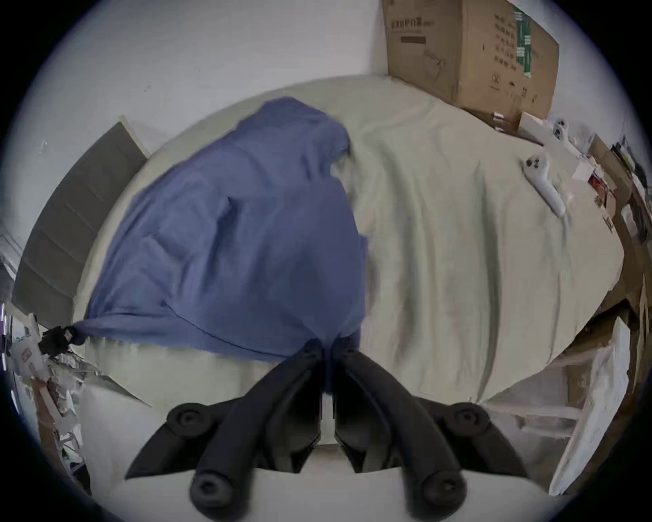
extra depth of the point at (x=447, y=271) over the point at (x=346, y=364): 72 millimetres
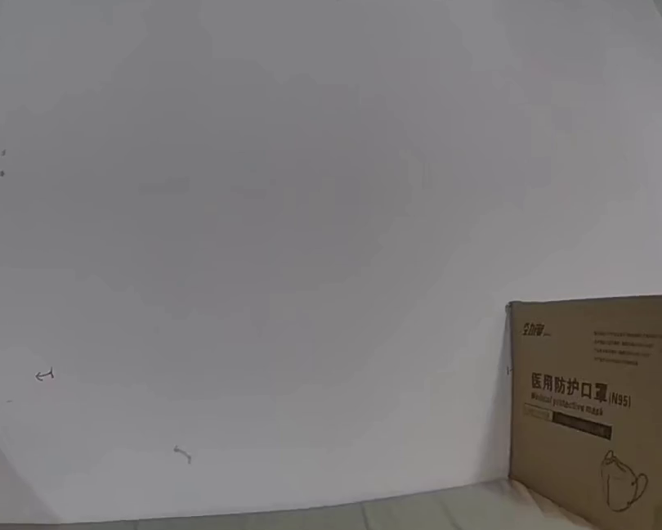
extra depth of the point at (x=377, y=104) over the point at (x=104, y=234): 239 millimetres
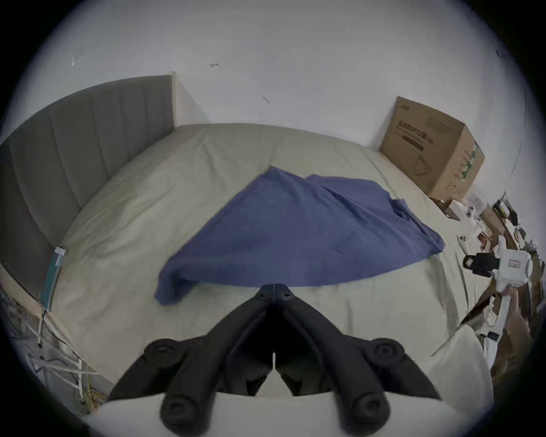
extra depth of the point at (x=382, y=199) over the point at (x=233, y=303): 233 millimetres
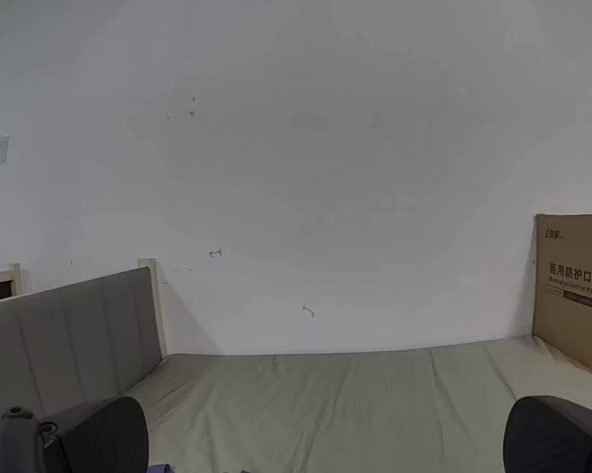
extra depth of the point at (x=309, y=262) over the point at (x=278, y=380): 210 millimetres
